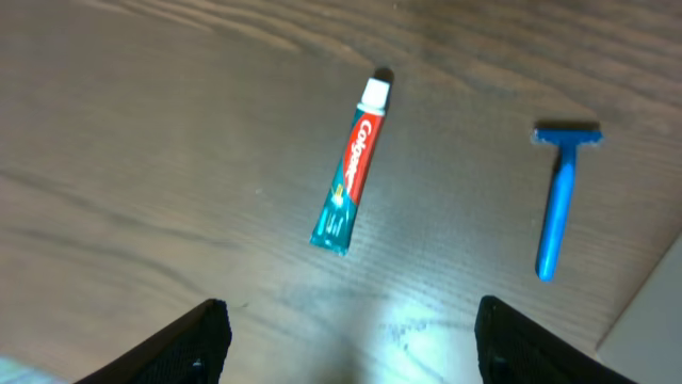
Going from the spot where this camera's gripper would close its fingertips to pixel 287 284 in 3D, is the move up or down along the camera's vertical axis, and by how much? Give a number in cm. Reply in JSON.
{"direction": "down", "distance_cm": 5.3}

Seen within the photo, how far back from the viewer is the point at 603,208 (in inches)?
9.82

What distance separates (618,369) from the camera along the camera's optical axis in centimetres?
27.3

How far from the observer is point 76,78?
1.070ft

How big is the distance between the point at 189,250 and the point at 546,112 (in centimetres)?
33.3

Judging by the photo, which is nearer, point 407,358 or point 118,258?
point 407,358

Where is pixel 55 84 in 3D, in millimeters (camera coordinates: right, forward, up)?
(-280, 333, 105)

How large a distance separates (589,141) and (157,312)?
42.9cm

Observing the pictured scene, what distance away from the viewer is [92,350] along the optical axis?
0.412 metres

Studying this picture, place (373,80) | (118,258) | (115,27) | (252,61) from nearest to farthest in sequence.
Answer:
(373,80) → (252,61) → (115,27) → (118,258)

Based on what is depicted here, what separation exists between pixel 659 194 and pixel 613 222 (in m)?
0.033

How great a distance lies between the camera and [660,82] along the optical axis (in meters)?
0.224

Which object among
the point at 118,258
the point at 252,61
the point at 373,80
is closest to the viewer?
the point at 373,80

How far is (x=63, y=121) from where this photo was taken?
34.1 cm

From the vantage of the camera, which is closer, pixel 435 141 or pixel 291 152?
pixel 435 141

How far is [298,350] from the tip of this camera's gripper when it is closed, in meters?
0.279

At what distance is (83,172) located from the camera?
1.149ft

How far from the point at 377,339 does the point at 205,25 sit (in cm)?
31.3

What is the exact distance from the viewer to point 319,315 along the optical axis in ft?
1.071

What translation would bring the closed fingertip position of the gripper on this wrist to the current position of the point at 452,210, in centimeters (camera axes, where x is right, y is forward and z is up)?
(8.7, 17.9, 1.9)

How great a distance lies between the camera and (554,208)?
0.248 metres

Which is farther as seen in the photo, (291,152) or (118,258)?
(118,258)

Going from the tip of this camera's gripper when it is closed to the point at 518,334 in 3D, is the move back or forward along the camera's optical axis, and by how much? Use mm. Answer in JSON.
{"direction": "back", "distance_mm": 25}

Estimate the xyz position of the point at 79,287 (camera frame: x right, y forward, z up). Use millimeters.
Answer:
(-302, 391, -108)

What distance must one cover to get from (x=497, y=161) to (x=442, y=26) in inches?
4.17

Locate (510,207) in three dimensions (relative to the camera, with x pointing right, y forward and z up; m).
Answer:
(0.128, 0.264, -0.011)

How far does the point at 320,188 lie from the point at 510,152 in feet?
0.497
